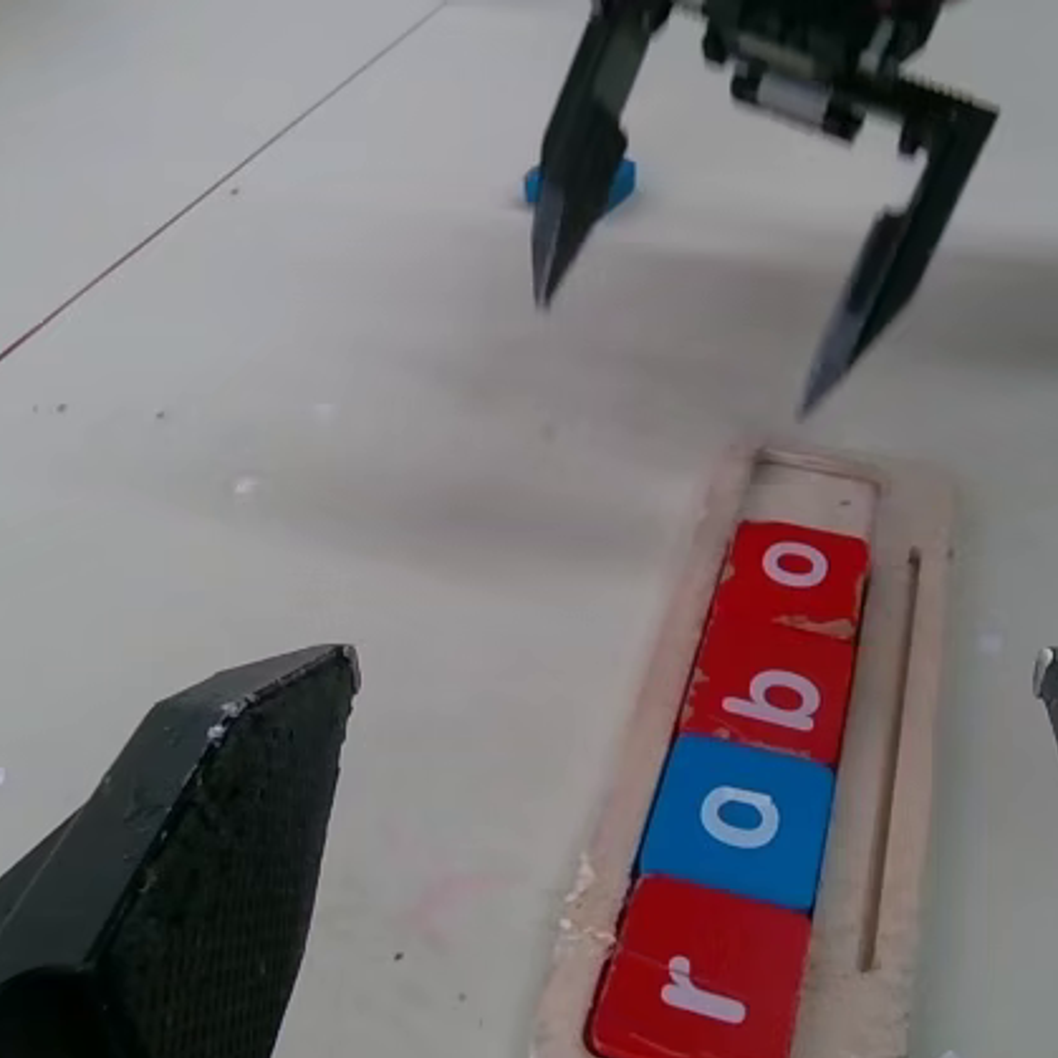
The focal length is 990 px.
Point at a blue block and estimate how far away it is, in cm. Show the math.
Position in the image: (741, 814)
Edges: (658, 800), (825, 841)
Span in pixels = sqrt((825 - 658)^2 + (841 - 800)^2) = 172 px
Actual span ≈ 3.0 cm
Depth = focal length * actual span / span in pixels = 990 * 3.0 / 172 = 17.3 cm
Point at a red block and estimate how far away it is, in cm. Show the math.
Position in the image: (695, 1008)
Edges: (611, 961), (793, 1013)
Span in pixels = sqrt((793 - 611)^2 + (1013 - 961)^2) = 189 px
Actual span ≈ 3.0 cm
Depth = focal length * actual span / span in pixels = 990 * 3.0 / 189 = 15.7 cm
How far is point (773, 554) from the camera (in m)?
0.220
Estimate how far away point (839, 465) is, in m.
0.249
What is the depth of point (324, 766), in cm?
9.1
